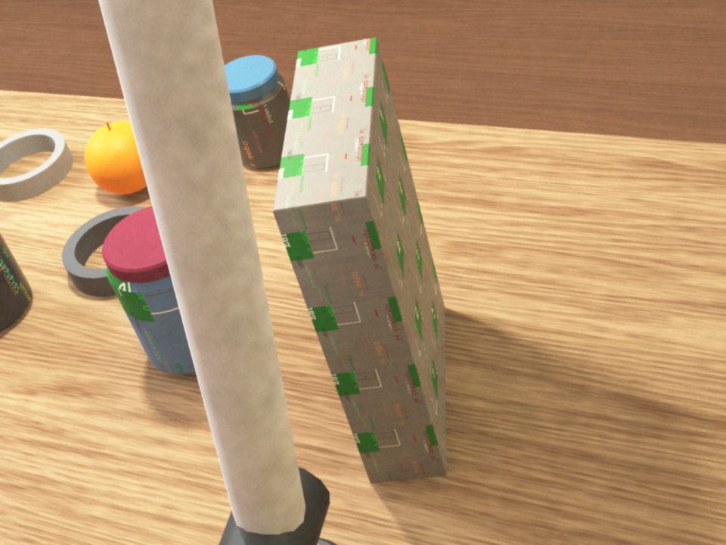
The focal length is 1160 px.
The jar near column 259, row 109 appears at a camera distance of 1.110 metres.
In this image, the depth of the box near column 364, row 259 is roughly 0.693 metres.
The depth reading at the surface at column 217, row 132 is 0.485 metres.
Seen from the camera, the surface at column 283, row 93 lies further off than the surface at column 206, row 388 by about 0.529 metres.
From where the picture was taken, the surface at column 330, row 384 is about 0.922 metres away.
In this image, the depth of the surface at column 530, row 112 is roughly 2.174 metres.
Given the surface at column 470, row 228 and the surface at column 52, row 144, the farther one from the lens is the surface at column 52, row 144.
